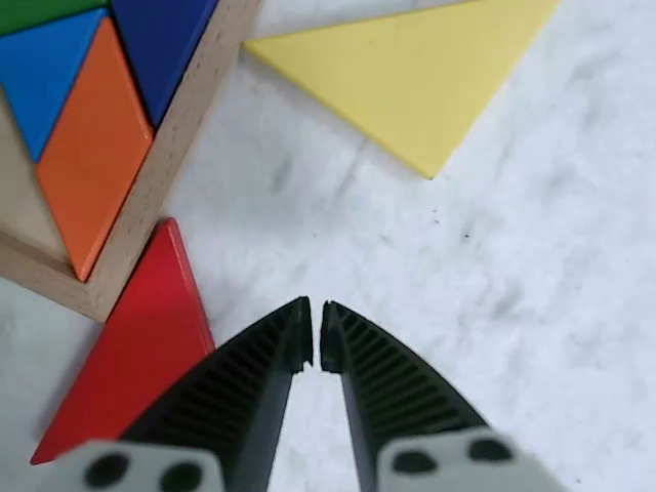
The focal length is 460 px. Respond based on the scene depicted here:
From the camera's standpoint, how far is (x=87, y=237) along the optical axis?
13.5 centimetres

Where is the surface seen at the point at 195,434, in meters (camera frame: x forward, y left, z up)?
(0.084, 0.023, -0.035)

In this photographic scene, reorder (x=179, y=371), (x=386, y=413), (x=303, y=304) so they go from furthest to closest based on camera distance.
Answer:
(x=179, y=371)
(x=303, y=304)
(x=386, y=413)

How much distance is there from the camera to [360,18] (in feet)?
0.462

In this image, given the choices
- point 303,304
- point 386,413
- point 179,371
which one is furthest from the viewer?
point 179,371

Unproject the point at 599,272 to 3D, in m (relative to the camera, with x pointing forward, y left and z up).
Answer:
(0.162, -0.096, -0.011)

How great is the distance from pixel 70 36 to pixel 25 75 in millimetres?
16

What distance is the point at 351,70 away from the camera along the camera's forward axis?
0.452ft

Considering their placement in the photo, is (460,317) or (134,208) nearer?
(134,208)

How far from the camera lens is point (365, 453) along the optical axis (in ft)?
0.268

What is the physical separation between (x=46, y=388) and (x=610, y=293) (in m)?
0.195

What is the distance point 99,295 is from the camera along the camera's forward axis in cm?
14.1

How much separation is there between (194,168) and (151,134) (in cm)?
1.7

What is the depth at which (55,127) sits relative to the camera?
12.8 cm

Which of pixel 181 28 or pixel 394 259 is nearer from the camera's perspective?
pixel 181 28

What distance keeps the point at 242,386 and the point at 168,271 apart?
0.200 ft

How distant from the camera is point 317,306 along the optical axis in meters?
0.156

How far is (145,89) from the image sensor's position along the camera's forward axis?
130mm

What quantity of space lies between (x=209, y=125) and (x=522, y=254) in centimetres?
11.1

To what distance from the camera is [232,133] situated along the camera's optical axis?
144 millimetres

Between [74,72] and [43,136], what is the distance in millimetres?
20

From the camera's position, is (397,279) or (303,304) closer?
(303,304)

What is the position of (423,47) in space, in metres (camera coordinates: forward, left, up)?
(0.138, -0.030, 0.057)
